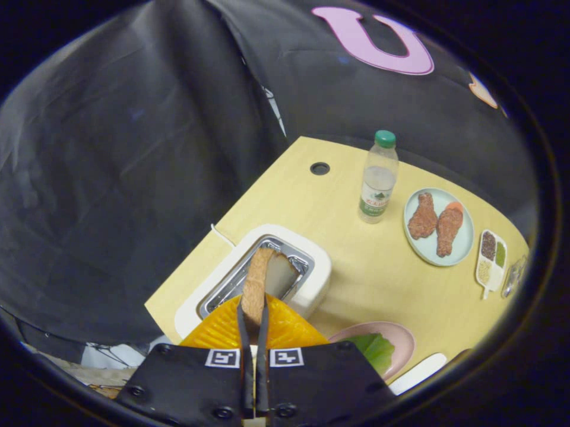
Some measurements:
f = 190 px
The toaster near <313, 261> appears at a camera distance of 209 mm.
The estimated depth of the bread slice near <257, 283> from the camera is 128 mm.
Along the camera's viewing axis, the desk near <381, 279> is 323 mm out.
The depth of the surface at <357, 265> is 352 mm.
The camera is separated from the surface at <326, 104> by 525 mm.
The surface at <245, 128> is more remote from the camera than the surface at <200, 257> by 179 mm.
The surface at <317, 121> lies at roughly 611 mm from the camera.
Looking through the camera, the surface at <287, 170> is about 568 mm away.
